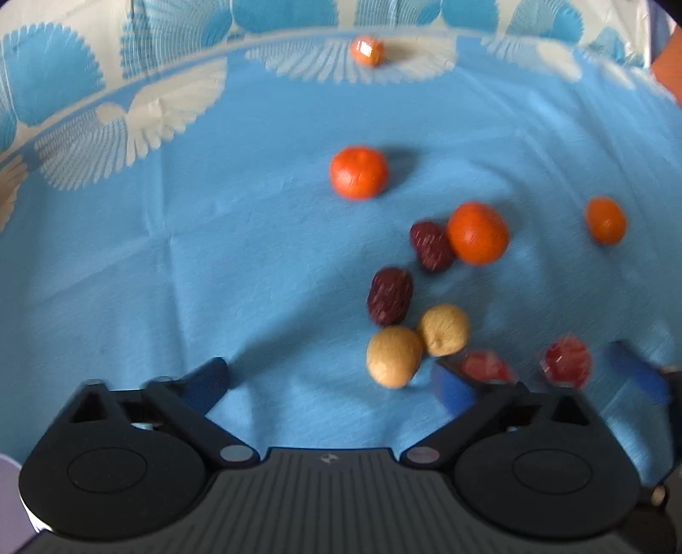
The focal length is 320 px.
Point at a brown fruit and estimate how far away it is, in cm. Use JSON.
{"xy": [391, 289], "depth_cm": 15.0}
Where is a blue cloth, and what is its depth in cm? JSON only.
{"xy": [223, 245], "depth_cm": 18.1}
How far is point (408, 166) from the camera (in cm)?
20.1
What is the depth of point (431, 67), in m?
0.272
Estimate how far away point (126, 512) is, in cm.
3.6
